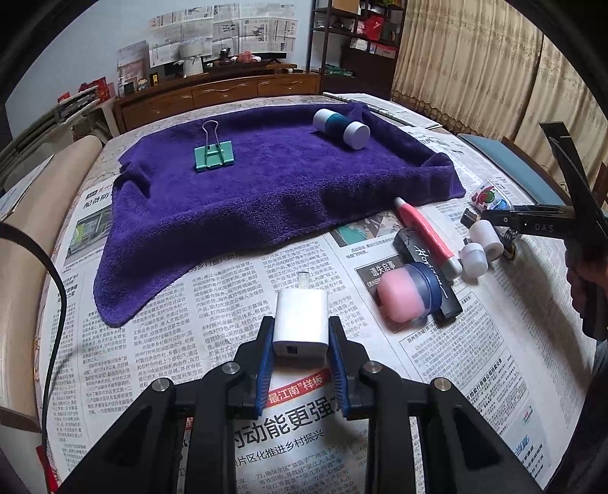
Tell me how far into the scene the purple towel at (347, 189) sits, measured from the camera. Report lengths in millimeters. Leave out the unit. 162
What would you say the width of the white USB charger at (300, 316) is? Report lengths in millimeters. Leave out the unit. 24
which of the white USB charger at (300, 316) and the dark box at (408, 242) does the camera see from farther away dark box
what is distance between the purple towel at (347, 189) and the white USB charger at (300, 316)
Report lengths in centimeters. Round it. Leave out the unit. 10
